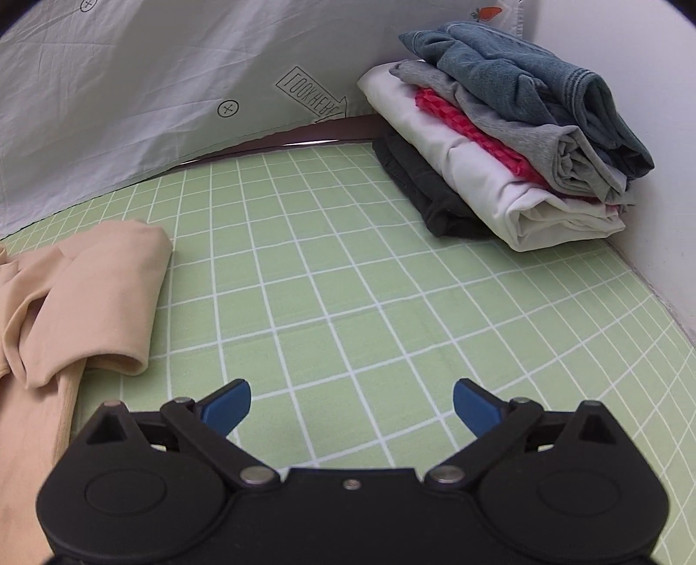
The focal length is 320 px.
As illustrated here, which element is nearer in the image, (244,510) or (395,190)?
(244,510)

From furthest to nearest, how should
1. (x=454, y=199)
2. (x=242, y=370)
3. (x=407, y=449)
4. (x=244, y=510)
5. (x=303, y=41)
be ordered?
(x=303, y=41)
(x=454, y=199)
(x=242, y=370)
(x=407, y=449)
(x=244, y=510)

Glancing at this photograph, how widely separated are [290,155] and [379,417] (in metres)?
0.388

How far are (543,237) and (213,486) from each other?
12.69 inches

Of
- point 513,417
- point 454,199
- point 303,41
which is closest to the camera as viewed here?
point 513,417

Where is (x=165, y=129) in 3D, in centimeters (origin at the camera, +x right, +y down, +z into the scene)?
(-25.6, -23.3, 33.7)

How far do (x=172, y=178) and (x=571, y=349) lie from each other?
50.1 cm

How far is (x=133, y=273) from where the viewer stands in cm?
19.9

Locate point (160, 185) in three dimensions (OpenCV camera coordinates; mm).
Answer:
(-263, -156, 359)

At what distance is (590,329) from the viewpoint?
0.236m

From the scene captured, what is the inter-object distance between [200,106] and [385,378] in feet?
1.302

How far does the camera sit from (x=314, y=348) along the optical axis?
0.681 feet

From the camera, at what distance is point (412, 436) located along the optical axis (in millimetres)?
170

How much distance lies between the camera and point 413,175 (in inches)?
12.65

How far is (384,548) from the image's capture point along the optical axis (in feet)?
0.126

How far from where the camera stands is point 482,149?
242mm

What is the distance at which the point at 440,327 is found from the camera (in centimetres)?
22.7

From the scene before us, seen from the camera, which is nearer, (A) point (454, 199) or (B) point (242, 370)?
(B) point (242, 370)

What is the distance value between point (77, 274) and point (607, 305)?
0.500 metres

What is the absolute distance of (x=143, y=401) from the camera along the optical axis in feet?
0.545

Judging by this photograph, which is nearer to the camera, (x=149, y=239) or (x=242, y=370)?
(x=242, y=370)

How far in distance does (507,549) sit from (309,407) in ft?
0.505

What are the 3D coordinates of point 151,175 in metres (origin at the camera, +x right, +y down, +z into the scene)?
(-0.293, -0.180, 0.372)
